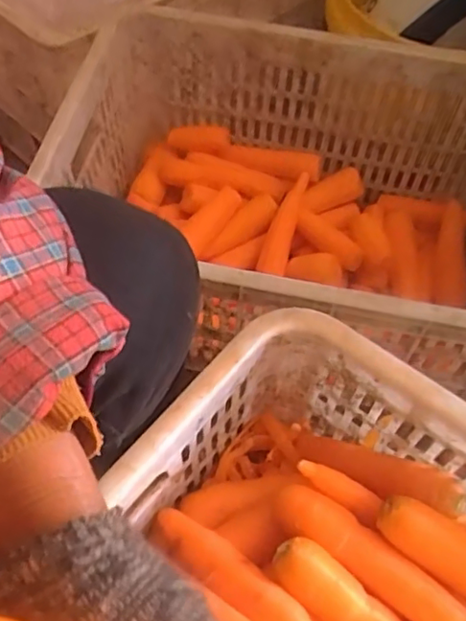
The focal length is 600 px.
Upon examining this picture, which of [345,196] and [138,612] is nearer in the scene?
[138,612]

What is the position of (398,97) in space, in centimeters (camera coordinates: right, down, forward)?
(18.0, -22.9, 68.8)

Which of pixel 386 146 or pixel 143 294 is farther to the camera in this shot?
pixel 386 146

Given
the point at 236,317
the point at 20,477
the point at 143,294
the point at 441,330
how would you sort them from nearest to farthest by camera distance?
the point at 20,477 < the point at 143,294 < the point at 441,330 < the point at 236,317

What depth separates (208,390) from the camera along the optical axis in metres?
0.418

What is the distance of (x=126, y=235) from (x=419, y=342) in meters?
0.306

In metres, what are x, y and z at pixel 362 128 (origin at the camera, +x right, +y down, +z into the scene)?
(0.152, -0.209, 0.734)

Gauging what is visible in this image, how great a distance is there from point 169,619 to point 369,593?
284mm

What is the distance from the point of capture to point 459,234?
792 mm

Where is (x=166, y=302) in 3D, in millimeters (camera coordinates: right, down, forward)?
(-37, -4, 341)

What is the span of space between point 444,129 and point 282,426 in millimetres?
393

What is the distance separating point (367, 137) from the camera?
2.433 ft

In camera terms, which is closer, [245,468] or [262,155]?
[245,468]

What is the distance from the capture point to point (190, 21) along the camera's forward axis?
26.53 inches

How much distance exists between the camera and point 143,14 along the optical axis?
693mm

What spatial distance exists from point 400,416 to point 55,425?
0.972 feet

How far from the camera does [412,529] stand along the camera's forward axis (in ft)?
1.357

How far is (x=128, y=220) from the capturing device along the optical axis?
337mm

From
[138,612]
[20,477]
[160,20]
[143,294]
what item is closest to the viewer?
[138,612]

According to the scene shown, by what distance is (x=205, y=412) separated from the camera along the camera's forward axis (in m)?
0.427

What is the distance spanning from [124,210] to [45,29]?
45.7 centimetres

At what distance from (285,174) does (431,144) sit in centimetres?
17.3

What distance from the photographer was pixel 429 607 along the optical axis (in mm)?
403
